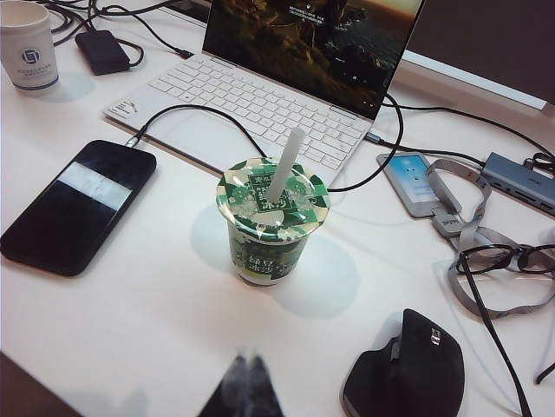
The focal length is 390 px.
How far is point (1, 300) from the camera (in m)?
0.323
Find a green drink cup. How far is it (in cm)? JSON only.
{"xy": [269, 232], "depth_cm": 28.6}
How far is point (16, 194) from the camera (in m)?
0.398
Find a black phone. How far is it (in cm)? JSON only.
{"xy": [58, 234], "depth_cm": 36.2}
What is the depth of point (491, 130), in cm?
59.4
